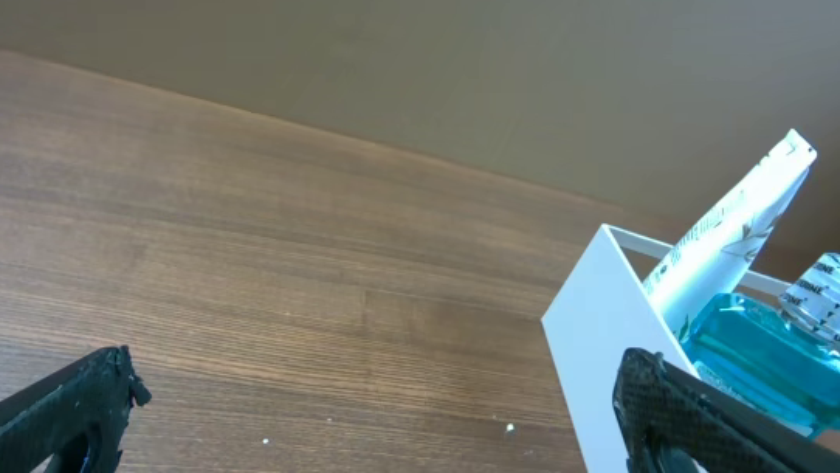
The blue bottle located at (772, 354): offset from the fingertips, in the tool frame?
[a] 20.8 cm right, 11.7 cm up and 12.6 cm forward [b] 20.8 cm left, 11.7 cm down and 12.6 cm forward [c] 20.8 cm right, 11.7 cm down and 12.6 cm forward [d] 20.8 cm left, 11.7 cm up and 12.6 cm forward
c
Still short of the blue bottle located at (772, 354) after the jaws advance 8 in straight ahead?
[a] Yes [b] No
b
